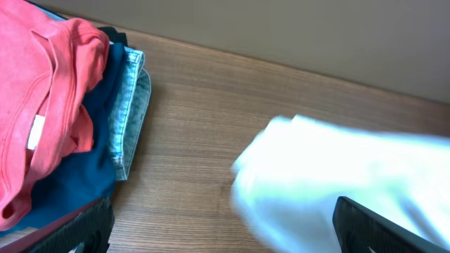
1. Should the end effector go left or right so it's aligned with the red garment at pixel column 53, row 51?
left
2. From the fingertips, how far forward (along the gripper axis) is the navy garment at pixel column 80, row 182? [millimetres]
138
3. In order to align with the grey-blue garment at pixel column 127, row 115, should the arm translate left or right?
left
